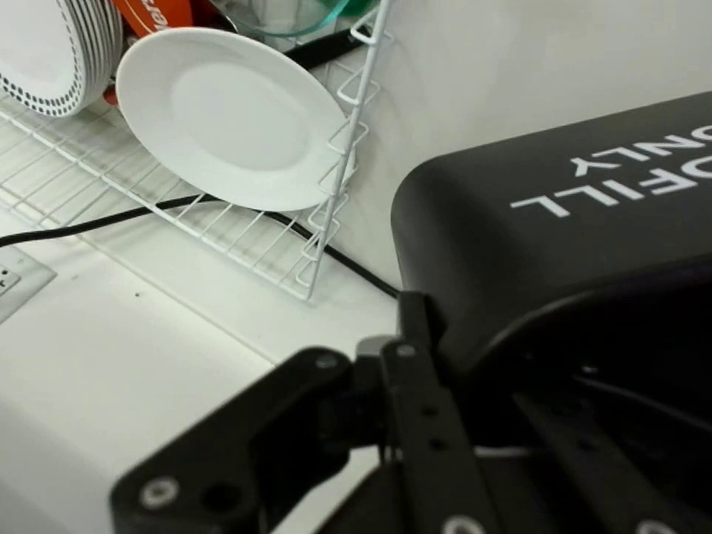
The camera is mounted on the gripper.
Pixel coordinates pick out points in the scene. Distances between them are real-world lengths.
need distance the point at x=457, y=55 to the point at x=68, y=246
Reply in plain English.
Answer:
I get 17.2 inches.
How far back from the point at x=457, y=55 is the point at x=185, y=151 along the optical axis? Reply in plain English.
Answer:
It's 5.2 inches farther away.
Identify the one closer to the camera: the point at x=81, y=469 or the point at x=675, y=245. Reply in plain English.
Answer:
The point at x=675, y=245 is in front.
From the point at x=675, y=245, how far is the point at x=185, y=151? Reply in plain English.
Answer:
Estimated: 19.6 inches.
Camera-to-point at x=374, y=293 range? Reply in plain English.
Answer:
Maybe 24.5 inches.
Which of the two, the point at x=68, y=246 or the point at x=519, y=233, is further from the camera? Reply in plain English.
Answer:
I'd go with the point at x=68, y=246.
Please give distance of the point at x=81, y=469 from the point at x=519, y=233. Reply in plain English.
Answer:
roughly 18.3 inches
